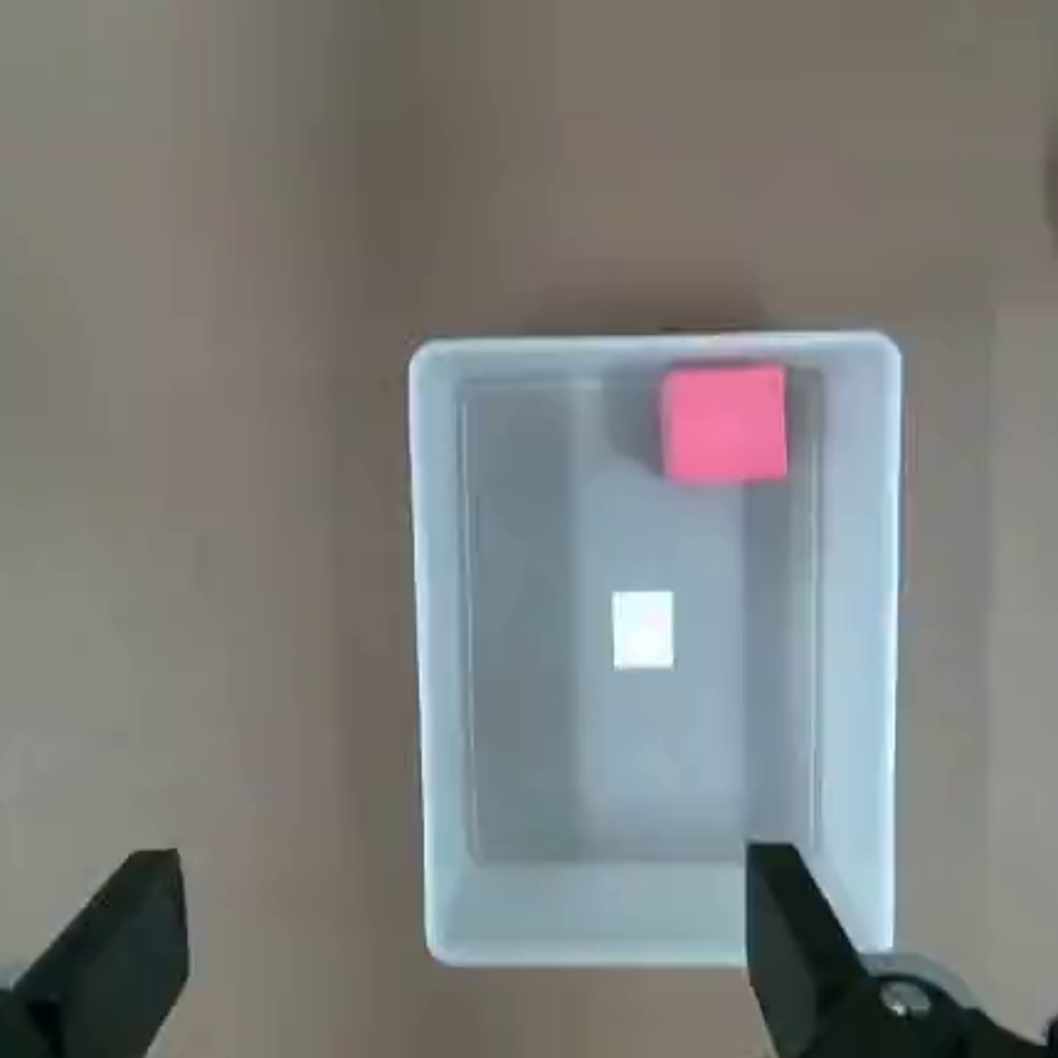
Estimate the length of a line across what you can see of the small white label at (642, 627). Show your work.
Physical size ≈ 4.5 cm
Endpoints: (642, 593), (642, 667)
Apparent size = 667 - 593 = 74 px
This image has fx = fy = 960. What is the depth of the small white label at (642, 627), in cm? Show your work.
Distance from the camera = focal length · physical size / apparent size = 960 · 4.5 / 74 = 58.4 cm
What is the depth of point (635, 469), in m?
0.567
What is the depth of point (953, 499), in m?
0.560
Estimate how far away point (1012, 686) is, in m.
0.566
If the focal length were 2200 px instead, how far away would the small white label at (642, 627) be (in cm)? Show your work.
Distance from the camera = focal length · physical size / apparent size = 2200 · 4.5 / 74 = 133.8 cm
